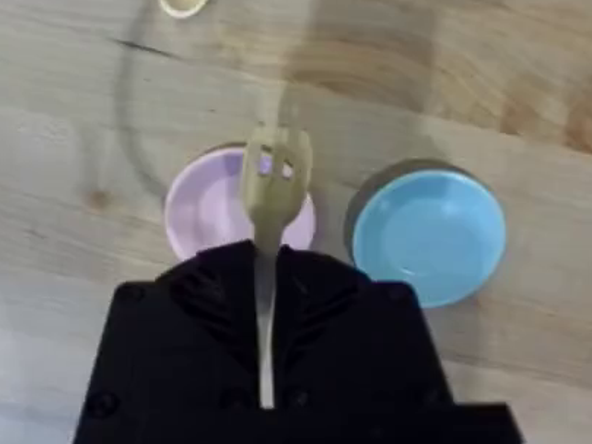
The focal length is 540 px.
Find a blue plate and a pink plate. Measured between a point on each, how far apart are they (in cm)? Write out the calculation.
Blue plate: at (427, 240), depth ≈ 28.6 cm
Pink plate: at (206, 221), depth ≈ 28.7 cm
Gap in the image plane ≈ 11.9 cm
Depth gap = 28.7 − 28.6 = 0.1 cm
Total distance = √(gap in the image plane² + depth gap²) = √(11.9² + 0.1²) = 11.9 cm
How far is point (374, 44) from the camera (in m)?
0.258
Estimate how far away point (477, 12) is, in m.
0.251
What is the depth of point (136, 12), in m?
0.257
